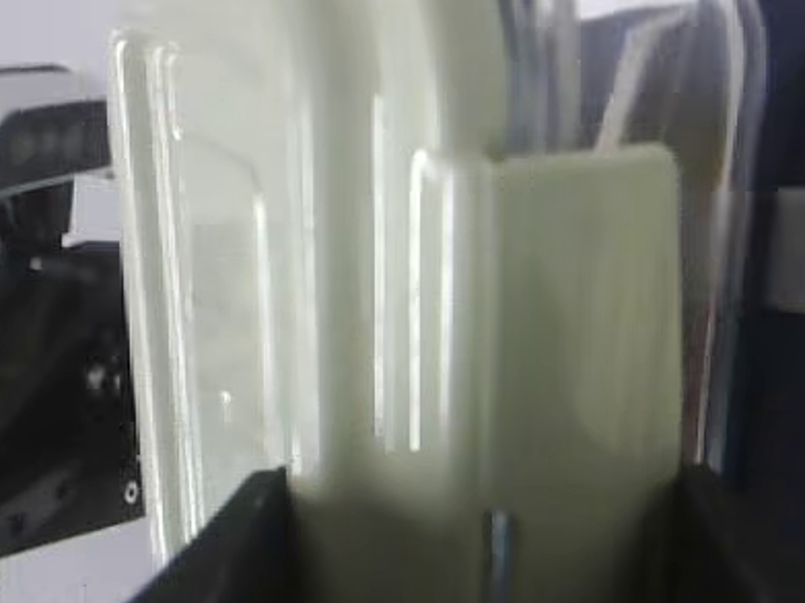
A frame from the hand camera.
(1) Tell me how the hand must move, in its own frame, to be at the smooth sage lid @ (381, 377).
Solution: Left by 0.4 in, up by 1.1 in, back by 0.5 in.
